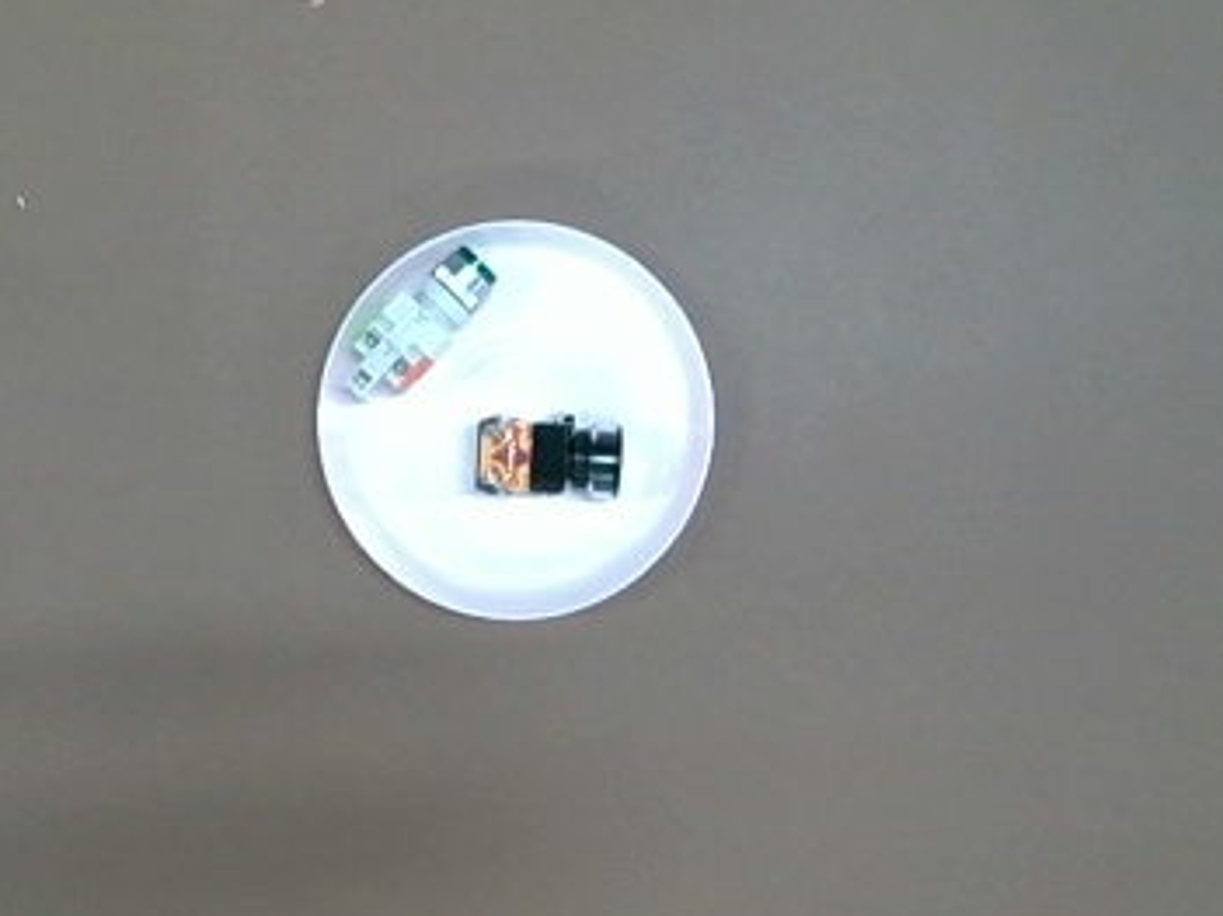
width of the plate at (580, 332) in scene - 18.4 cm.
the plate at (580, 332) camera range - 63.7 cm.
